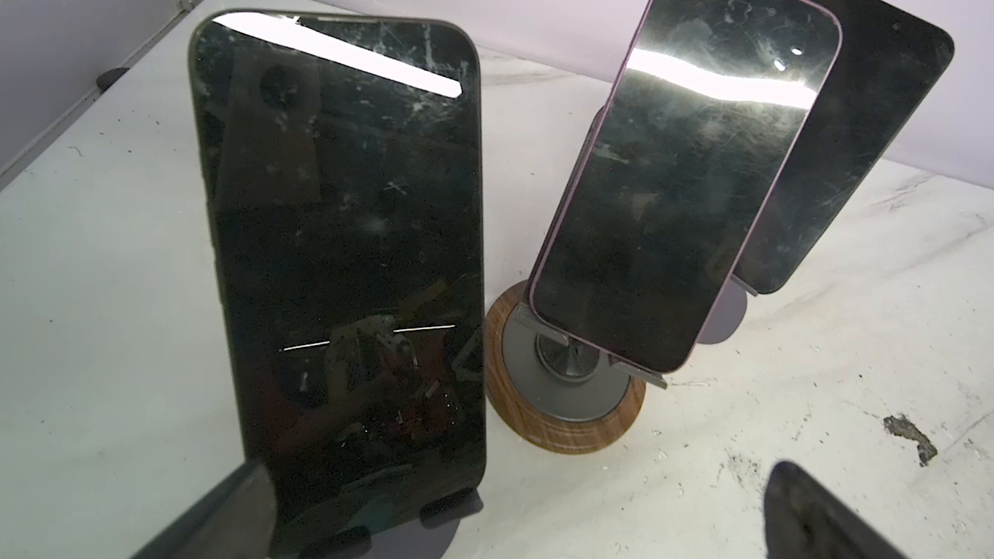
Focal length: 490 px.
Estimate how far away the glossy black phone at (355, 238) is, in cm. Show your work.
Physical size ~ 14.4 cm
Opposite edges: (328, 14), (390, 526)
Apparent size = sqrt((390 - 328)**2 + (526 - 14)**2) = 516 px
Depth = focal length * physical size / apparent size = 490 * 14.4 / 516 = 13.7 cm
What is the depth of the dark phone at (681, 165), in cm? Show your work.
Physical size ~ 7.0 cm
Opposite edges: (596, 127), (763, 201)
Apparent size = sqrt((763 - 596)**2 + (201 - 127)**2) = 183 px
Depth = focal length * physical size / apparent size = 490 * 7.0 / 183 = 18.7 cm
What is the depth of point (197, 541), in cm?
7.2
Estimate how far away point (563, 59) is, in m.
0.486
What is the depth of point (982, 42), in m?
0.436
